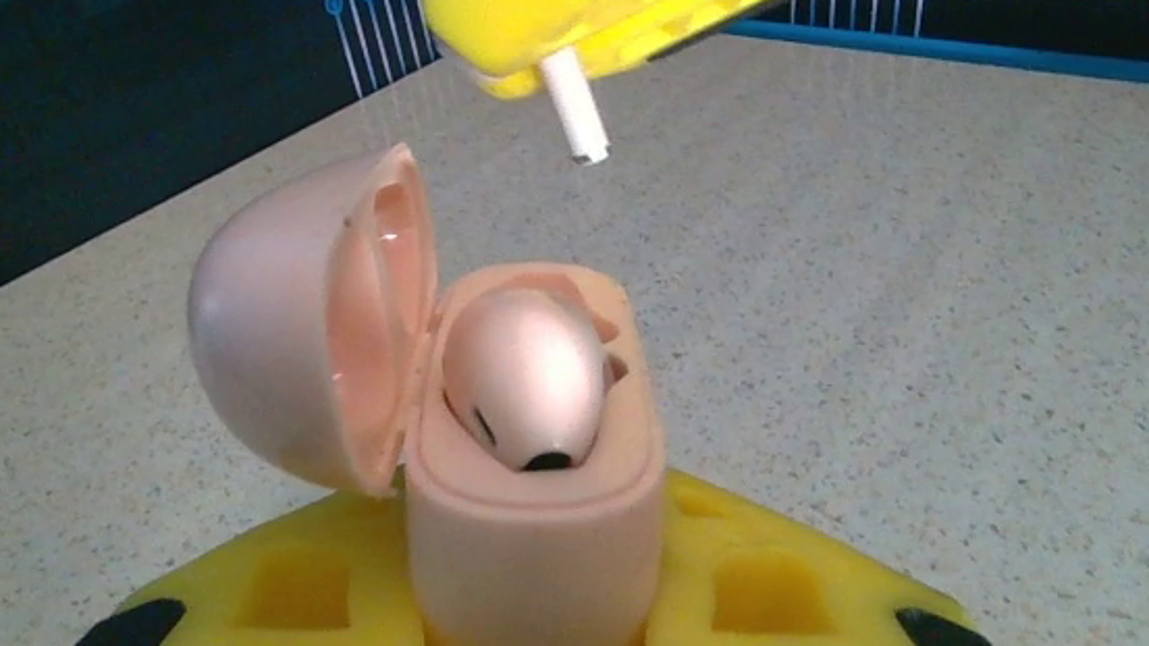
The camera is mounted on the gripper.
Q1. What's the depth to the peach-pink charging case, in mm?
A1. 54 mm

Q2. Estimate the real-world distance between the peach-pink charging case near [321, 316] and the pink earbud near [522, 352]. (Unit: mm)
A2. 15 mm

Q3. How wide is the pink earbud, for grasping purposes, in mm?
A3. 12 mm

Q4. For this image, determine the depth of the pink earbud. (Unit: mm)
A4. 59 mm

